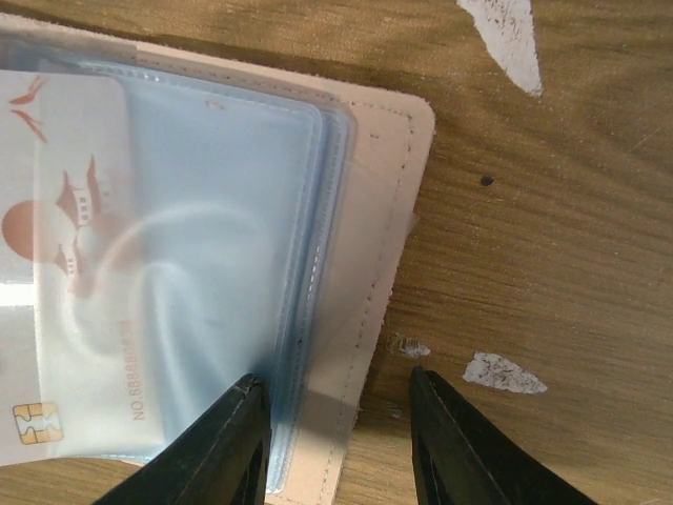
So how far away from us is the white scrap at <491, 370> in this picture? ~92 millimetres.
From the image, estimate how long the white scrap at <491, 370> really is. ~17 millimetres.
